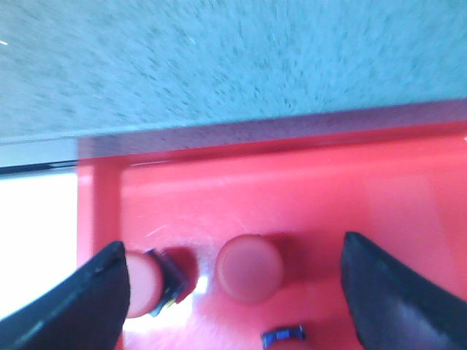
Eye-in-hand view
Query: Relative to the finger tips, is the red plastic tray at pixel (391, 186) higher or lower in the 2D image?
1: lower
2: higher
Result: 2
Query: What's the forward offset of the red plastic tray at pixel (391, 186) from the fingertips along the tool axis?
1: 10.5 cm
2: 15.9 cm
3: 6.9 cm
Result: 2
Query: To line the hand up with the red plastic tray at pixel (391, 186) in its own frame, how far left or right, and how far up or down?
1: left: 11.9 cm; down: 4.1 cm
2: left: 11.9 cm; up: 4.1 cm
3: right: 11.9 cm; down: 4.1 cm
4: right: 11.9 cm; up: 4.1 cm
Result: 3
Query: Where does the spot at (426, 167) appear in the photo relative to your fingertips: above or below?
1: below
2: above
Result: 2
